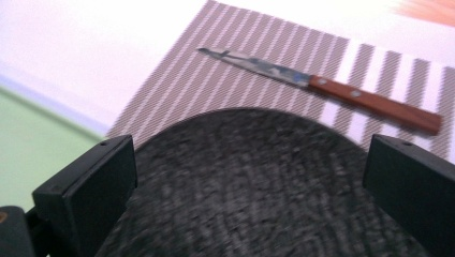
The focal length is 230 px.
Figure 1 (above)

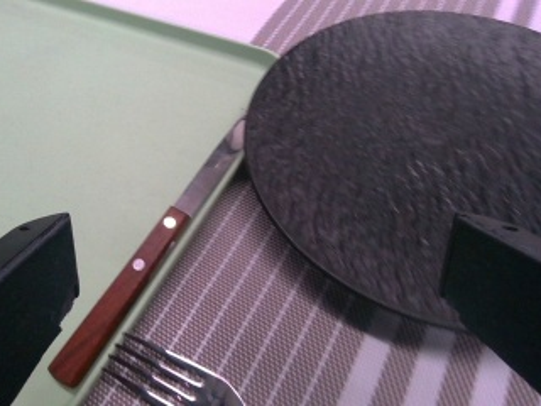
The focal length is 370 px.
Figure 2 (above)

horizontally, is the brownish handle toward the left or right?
Left.
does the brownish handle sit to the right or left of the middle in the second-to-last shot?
Right.
